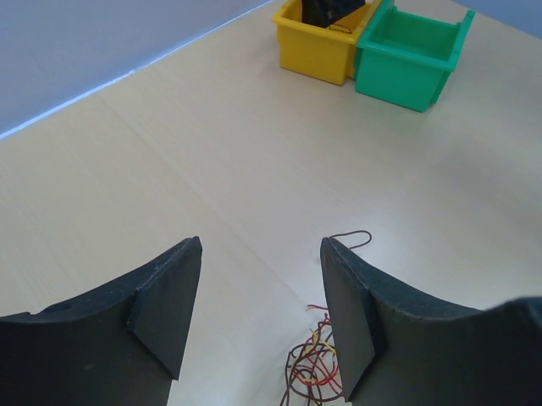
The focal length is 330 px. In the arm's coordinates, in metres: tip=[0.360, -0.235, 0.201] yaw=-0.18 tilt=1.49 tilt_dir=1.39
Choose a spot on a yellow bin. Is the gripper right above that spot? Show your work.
Yellow bin: at (318, 52)
Going straight down, the gripper lands at: (272, 338)
Error right in the picture ~ 0.065 m
Error up in the picture ~ 0.363 m
Picture right, in the arm's axes = (cos(yaw), sin(yaw)) = (cos(-0.18), sin(-0.18)) = (0.984, -0.179)
Picture up, in the arm's axes = (-sin(yaw), cos(yaw)) = (0.179, 0.984)
Move = error right * picture right + error up * picture up = 0.065 * (0.984, -0.179) + 0.363 * (0.179, 0.984) = (0.129, 0.346) m
Target = tip + move = (0.360, -0.235) + (0.129, 0.346) = (0.489, 0.111) m
Length of the move = sqrt(0.129**2 + 0.346**2) = 0.369 m
Lined up (within 0.02 m)? 0.369 >= 0.02, so no
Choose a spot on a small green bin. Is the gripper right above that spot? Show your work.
Small green bin: at (411, 76)
Going straight down, the gripper lands at: (272, 338)
Error right in the picture ~ 0.174 m
Error up in the picture ~ 0.292 m
Picture right, in the arm's axes = (cos(yaw), sin(yaw)) = (cos(-0.18), sin(-0.18)) = (0.984, -0.179)
Picture up, in the arm's axes = (-sin(yaw), cos(yaw)) = (0.179, 0.984)
Move = error right * picture right + error up * picture up = 0.174 * (0.984, -0.179) + 0.292 * (0.179, 0.984) = (0.223, 0.256) m
Target = tip + move = (0.360, -0.235) + (0.223, 0.256) = (0.583, 0.021) m
Length of the move = sqrt(0.223**2 + 0.256**2) = 0.340 m
Lined up (within 0.02 m)? 0.340 >= 0.02, so no
